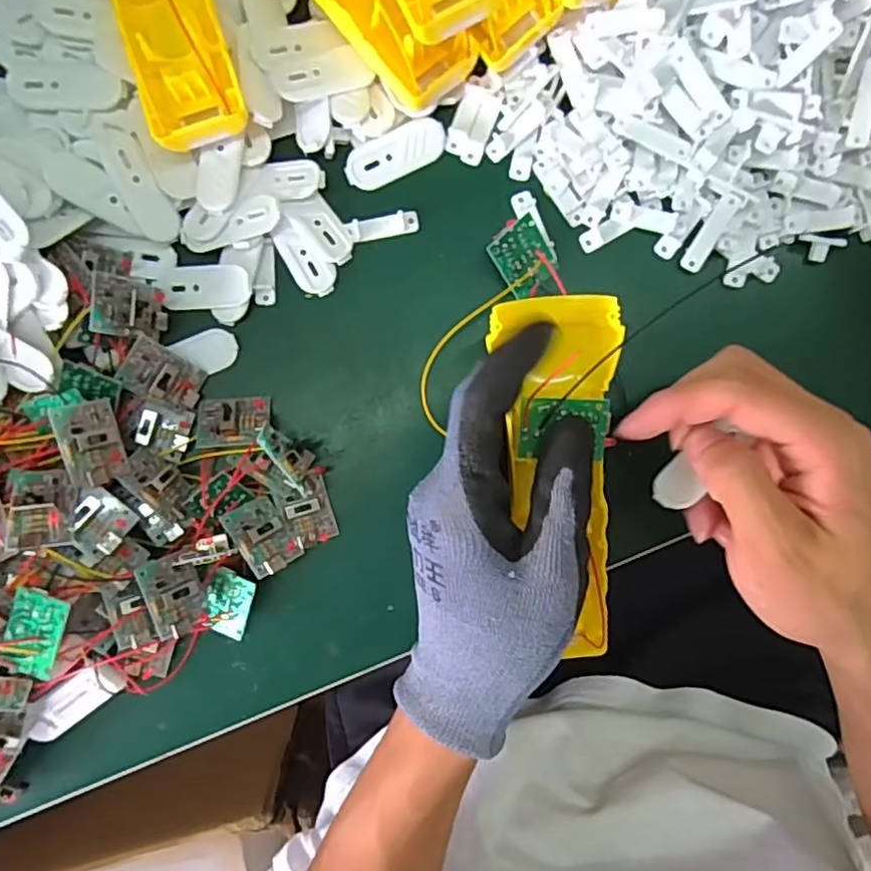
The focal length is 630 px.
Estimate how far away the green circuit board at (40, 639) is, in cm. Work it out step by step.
Endpoints: (45, 592), (21, 674)
True size ~ 3.7 cm
Size in the image = sqrt((45 - 21)**2 + (674 - 592)**2) = 85 px
Distance from the camera = focal length * true size / size in the image = 630 * 3.7 / 85 = 27.4 cm
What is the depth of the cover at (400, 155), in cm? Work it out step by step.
Endpoints: (347, 179), (444, 130)
True size ~ 5.2 cm
Size in the image = sqrt((444 - 347)**2 + (179 - 130)**2) = 109 px
Distance from the camera = focal length * true size / size in the image = 630 * 5.2 / 109 = 30.1 cm
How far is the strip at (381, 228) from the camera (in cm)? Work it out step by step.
Endpoints: (349, 234), (418, 219)
True size ~ 3.5 cm
Size in the image = sqrt((418 - 349)**2 + (234 - 219)**2) = 71 px
Distance from the camera = focal length * true size / size in the image = 630 * 3.5 / 71 = 31.1 cm
